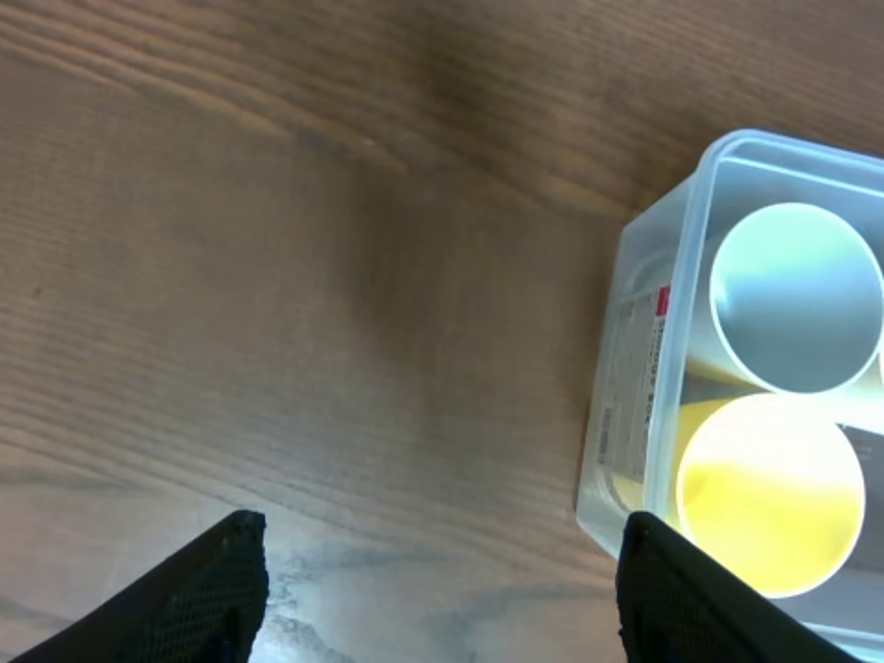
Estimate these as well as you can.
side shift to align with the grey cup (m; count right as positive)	0.157
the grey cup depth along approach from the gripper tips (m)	0.163
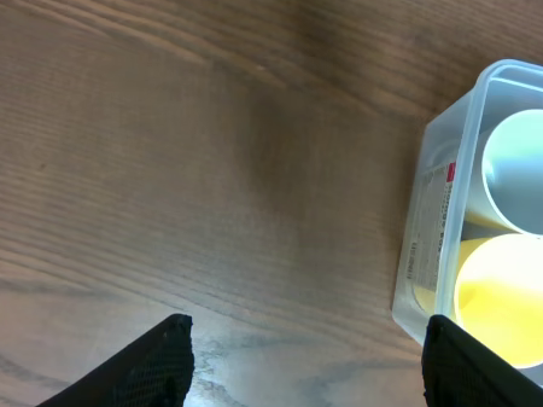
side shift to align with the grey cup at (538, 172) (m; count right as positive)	0.156
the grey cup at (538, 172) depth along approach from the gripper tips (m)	0.167
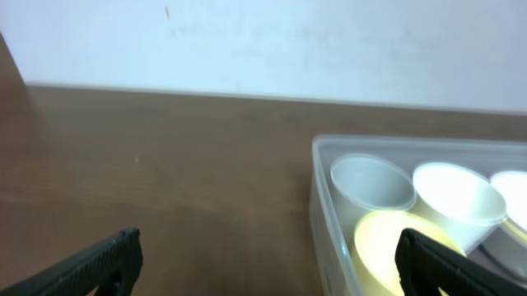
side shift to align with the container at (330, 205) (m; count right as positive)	0.050
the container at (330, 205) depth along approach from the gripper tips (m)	0.093
